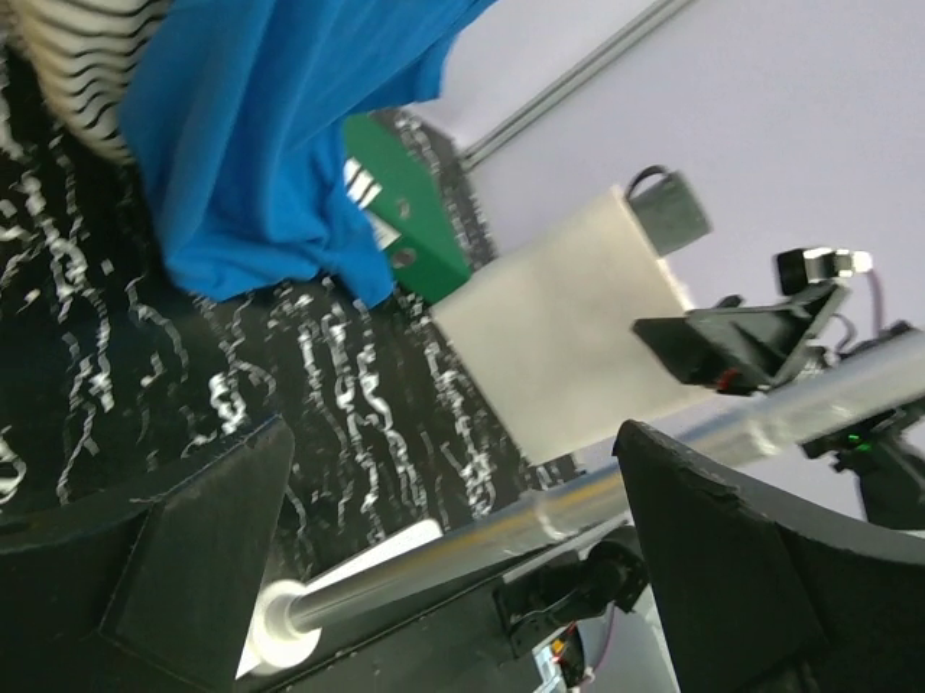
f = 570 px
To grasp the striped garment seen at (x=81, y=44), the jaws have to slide left.
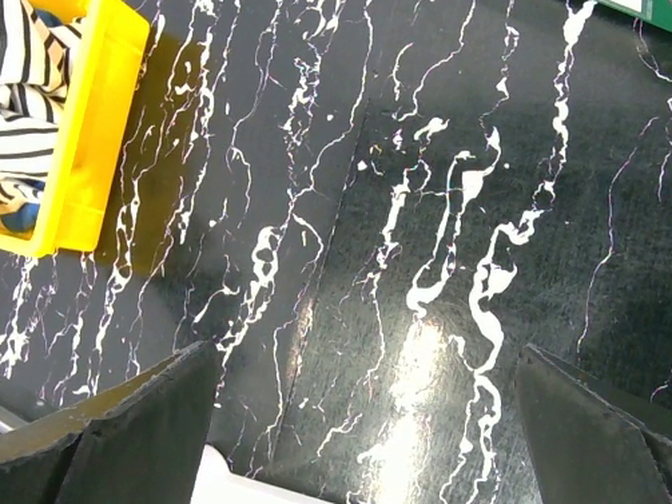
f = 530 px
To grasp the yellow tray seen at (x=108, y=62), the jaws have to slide left.
